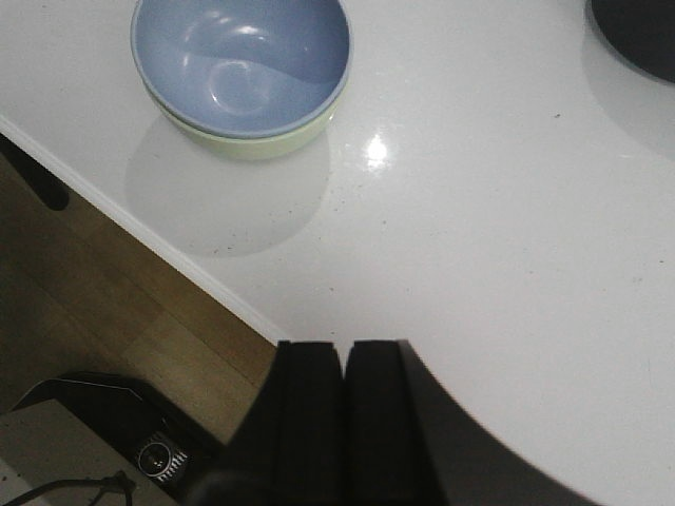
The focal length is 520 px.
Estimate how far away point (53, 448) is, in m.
0.755
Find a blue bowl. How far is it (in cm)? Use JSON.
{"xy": [243, 69], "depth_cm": 37.6}
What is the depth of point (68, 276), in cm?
120.5
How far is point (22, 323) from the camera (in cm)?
116.2
